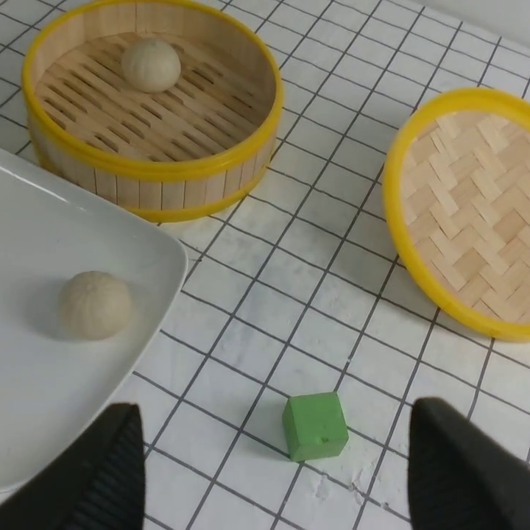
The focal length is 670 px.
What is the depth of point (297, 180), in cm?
62.1
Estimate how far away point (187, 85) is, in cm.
63.8
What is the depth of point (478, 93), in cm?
59.1
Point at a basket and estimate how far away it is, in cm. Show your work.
Position in the image: (176, 160)
Edge pixels: (26, 111), (281, 111)
Size in the image = 281 - 26 = 255 px
True size ≈ 20.9 cm
Distance from the camera = focal length * true size / size in the image = 670 * 20.9 / 255 = 54.9 cm
